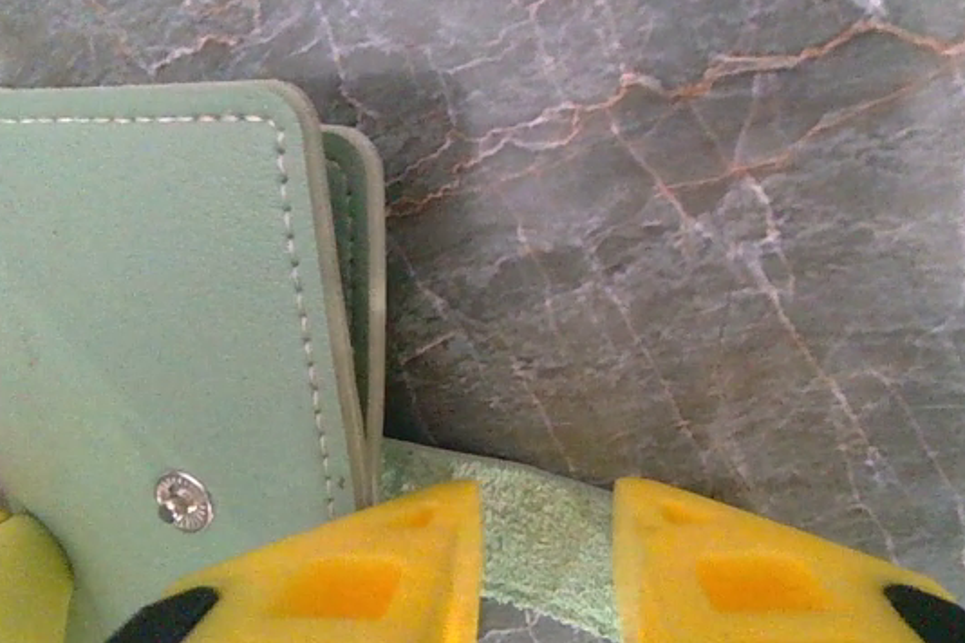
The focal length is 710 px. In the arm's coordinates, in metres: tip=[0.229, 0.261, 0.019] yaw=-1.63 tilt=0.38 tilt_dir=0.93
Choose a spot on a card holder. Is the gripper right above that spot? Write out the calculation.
Card holder: at (158, 360)
Where the gripper would land: (552, 501)
Offset right in the image ~ -0.047 m
Offset up in the image ~ 0.021 m
Image right, in the arm's axes = (cos(yaw), sin(yaw)) = (cos(-1.63), sin(-1.63)) = (-0.059, -0.998)
Image up, in the arm's axes = (-sin(yaw), cos(yaw)) = (0.998, -0.059)
Move = offset right * image right + offset up * image up = -0.047 * (-0.059, -0.998) + 0.021 * (0.998, -0.059) = (0.024, 0.046) m
New position = tip + move = (0.229, 0.261) + (0.024, 0.046) = (0.253, 0.307) m
Length of the move = sqrt(0.024**2 + 0.046**2) = 0.052 m
Lined up (within 0.02 m)? 0.052 >= 0.02, so no
